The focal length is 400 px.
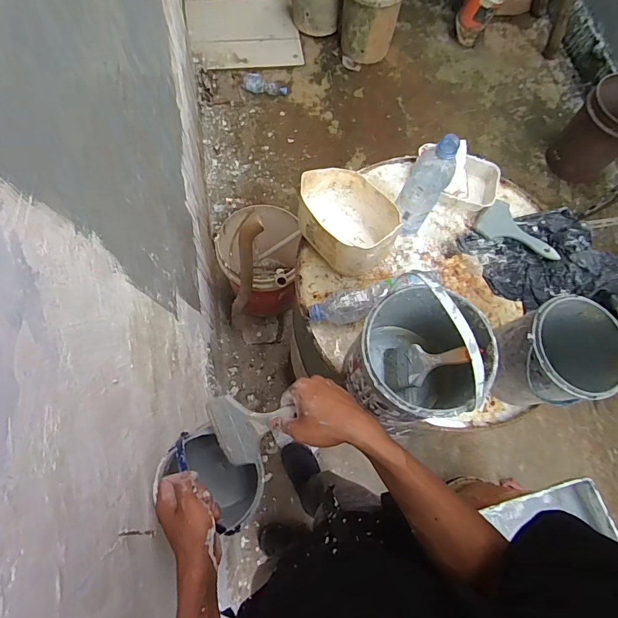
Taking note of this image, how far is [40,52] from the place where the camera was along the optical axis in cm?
44.5

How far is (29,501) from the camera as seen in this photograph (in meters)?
0.318

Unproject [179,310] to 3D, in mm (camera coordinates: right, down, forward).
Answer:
(-315, 3, 972)

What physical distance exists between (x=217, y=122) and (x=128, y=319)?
1.814 metres

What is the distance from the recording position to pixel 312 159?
2.076 m

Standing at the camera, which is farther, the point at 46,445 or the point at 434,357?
the point at 434,357

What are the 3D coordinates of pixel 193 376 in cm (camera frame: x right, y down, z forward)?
(-29.3, 17.1, 101.5)

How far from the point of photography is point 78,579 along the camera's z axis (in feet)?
1.229

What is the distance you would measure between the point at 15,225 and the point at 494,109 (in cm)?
257.4

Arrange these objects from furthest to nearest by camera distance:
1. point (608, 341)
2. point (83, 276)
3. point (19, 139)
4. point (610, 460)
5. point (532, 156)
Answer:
1. point (532, 156)
2. point (610, 460)
3. point (608, 341)
4. point (83, 276)
5. point (19, 139)

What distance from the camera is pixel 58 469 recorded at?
36.7 centimetres

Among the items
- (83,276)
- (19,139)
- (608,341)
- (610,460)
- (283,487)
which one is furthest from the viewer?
(610,460)

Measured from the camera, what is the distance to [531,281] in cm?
81.8

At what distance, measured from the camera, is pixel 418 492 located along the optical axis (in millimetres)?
423

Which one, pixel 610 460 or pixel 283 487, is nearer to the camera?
pixel 283 487

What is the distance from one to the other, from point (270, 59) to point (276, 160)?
27.38 inches

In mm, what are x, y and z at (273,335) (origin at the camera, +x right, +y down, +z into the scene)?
(-152, 112, 1704)

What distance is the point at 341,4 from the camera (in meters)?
2.207

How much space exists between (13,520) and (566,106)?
9.726ft

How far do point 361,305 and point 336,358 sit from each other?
0.360 feet

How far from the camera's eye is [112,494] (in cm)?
47.4

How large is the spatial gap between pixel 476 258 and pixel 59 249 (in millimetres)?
722

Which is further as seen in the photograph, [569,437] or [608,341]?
[569,437]
